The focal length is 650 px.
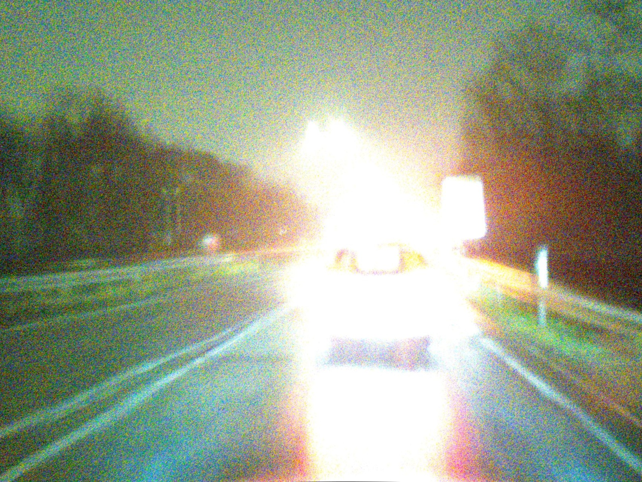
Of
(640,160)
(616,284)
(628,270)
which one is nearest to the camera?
(640,160)

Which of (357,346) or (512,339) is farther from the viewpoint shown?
(512,339)

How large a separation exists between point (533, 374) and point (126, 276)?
13207 mm

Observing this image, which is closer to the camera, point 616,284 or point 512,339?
point 512,339

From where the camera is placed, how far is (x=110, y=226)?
48122 mm

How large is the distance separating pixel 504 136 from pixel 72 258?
2749cm

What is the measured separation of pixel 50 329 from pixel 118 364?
12.8 feet

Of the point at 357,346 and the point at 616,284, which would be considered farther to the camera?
the point at 616,284

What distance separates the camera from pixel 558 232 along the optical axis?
20.1m

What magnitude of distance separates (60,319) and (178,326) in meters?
2.63

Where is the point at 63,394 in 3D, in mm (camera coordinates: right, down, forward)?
(-2604, 1477, 6658)

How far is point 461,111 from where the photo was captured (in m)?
39.2

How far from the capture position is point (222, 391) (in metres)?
6.78

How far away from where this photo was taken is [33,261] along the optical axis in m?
39.7

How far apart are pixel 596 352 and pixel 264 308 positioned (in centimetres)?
798

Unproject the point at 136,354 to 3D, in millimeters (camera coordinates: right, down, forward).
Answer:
(-2478, 1450, 8795)

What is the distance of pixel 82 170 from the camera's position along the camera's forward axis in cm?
4366

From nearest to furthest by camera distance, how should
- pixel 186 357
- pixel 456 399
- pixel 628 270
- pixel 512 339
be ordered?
pixel 456 399, pixel 186 357, pixel 512 339, pixel 628 270

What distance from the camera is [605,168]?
18.4 meters

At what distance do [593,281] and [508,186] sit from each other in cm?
2048

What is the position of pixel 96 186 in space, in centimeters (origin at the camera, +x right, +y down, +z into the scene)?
(-1519, -350, 4447)

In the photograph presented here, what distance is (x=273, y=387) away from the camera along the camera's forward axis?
6.94 meters

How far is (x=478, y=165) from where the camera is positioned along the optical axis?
3942cm
